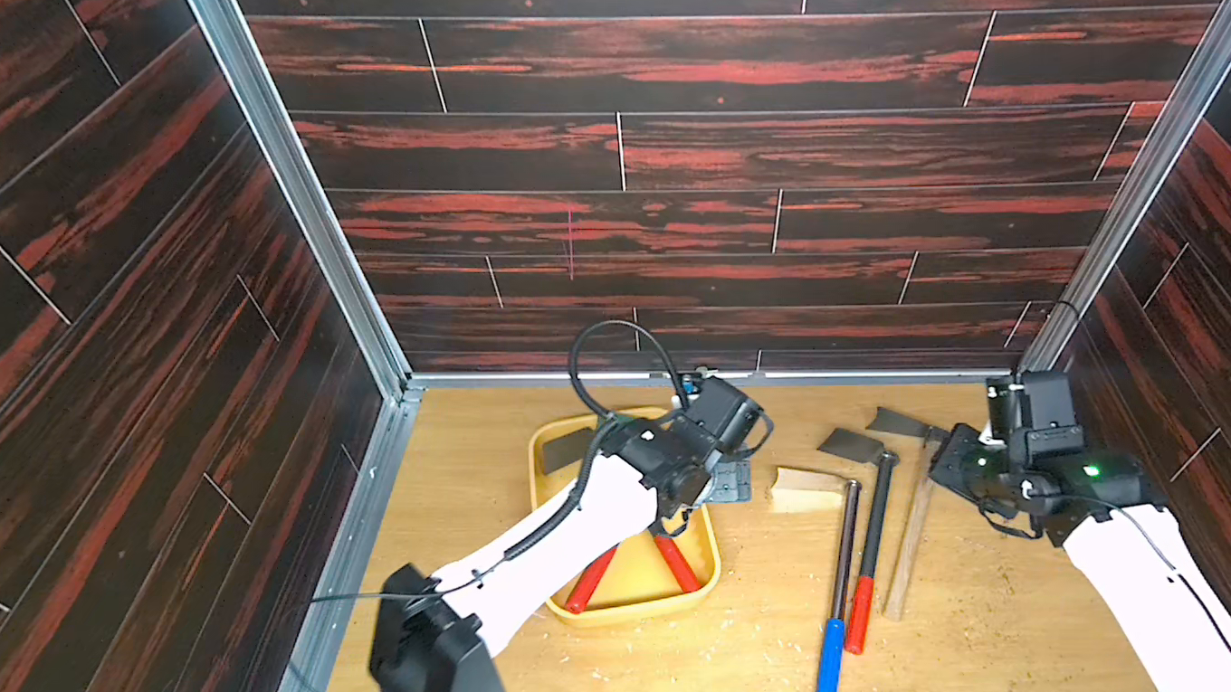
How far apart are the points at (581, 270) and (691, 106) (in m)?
0.31
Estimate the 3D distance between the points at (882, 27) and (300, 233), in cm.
84.4
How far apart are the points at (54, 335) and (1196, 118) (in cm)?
129.9
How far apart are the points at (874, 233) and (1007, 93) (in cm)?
24.0
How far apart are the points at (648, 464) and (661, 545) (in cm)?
42.3
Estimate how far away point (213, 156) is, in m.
0.80
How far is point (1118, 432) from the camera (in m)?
1.01
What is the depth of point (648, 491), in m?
0.55
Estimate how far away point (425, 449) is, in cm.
114.9
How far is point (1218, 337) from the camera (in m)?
0.82
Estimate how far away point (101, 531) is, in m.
0.64
